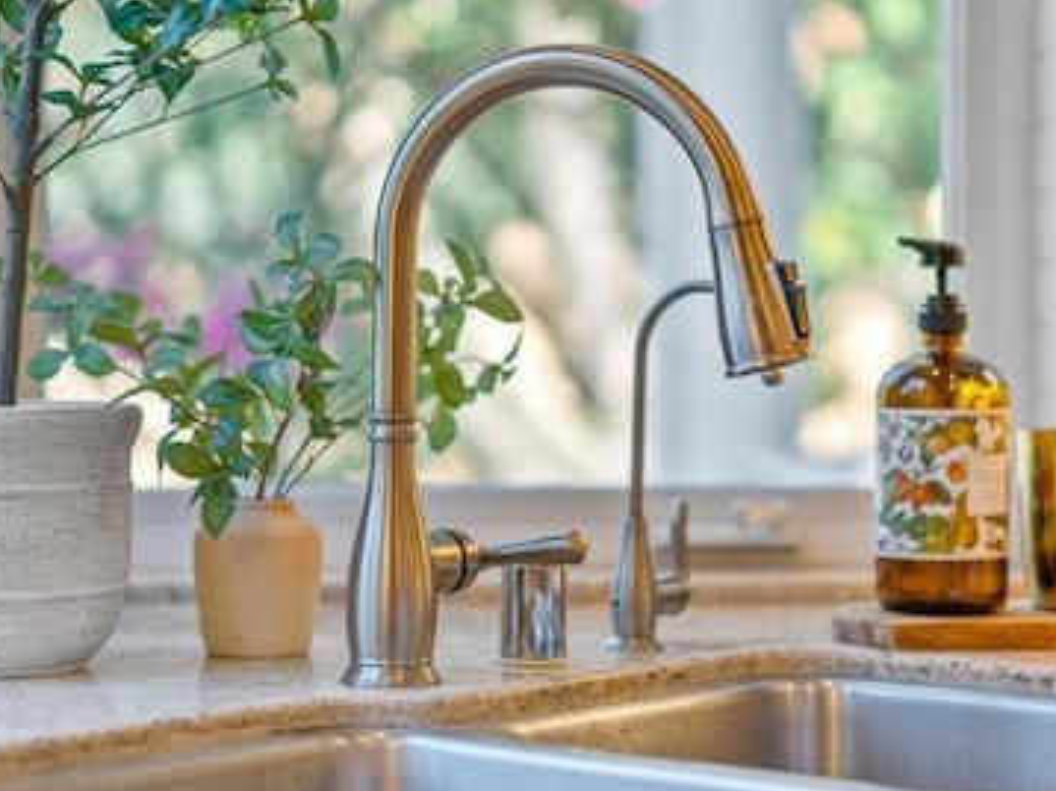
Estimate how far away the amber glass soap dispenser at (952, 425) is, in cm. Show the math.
Edge pixels: (945, 240), (942, 615)
True size ~ 28.1 cm
Apparent size = sqrt((945 - 942)**2 + (615 - 240)**2) = 375 px
Focal length ~ 2500 px
Distance from the camera = focal length * true size / apparent size = 2500 * 28.1 / 375 = 187.3 cm
